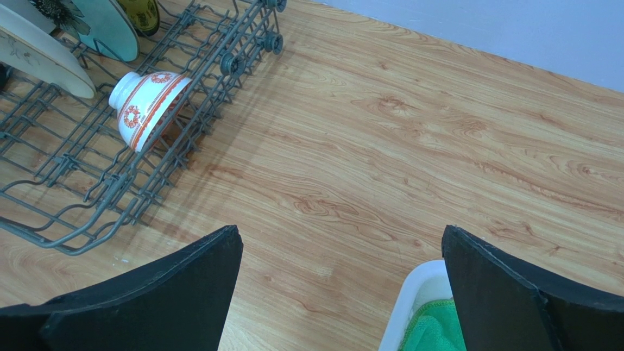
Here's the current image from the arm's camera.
How much farther forward along the gripper's pointing direction is the bowl at x=147, y=98 than the fingertips?

I'd say 0.242 metres.

Which side of the fingers is the bowl at x=147, y=98 on, and how far over?

Something like 0.215 metres to the left.

